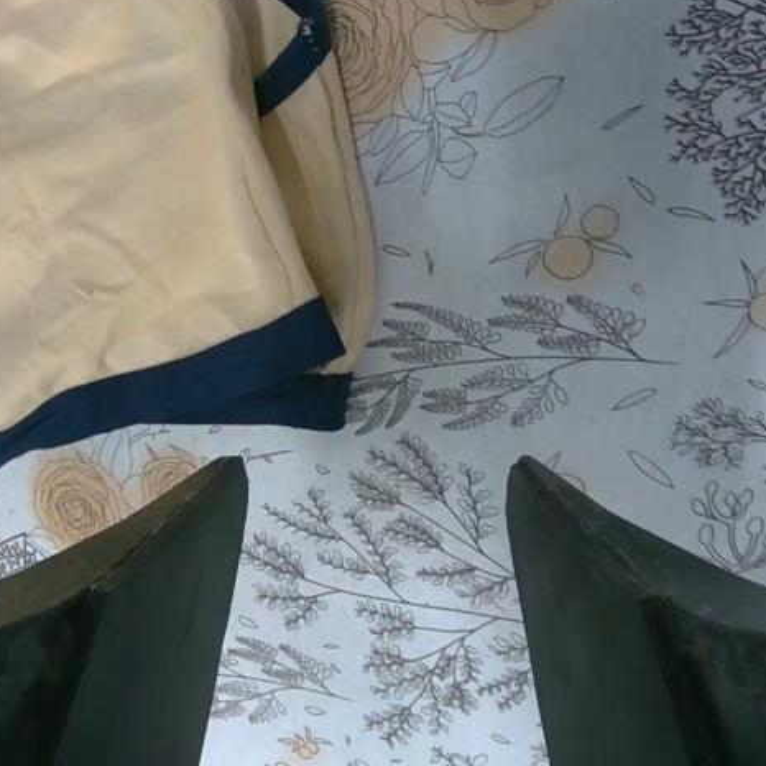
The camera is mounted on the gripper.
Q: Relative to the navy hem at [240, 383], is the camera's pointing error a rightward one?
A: yes
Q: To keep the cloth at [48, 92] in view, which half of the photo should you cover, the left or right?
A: right
